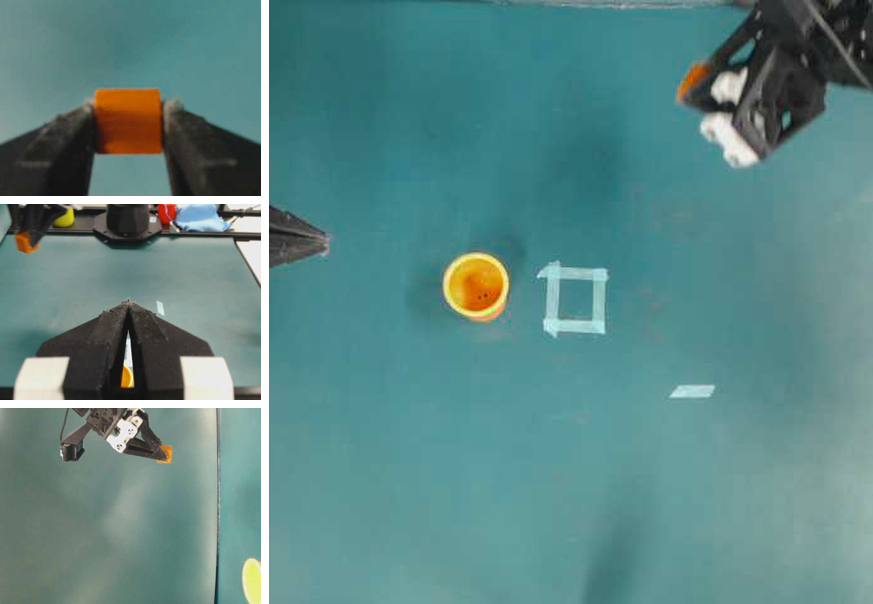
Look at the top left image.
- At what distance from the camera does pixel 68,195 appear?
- Approximately 115 millimetres.
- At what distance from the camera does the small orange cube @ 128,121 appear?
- Approximately 138 millimetres.
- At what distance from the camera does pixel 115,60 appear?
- Approximately 339 millimetres.
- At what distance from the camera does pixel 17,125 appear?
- Approximately 337 millimetres.
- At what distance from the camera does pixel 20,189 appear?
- Approximately 81 millimetres.
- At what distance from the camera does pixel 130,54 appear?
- Approximately 338 millimetres.
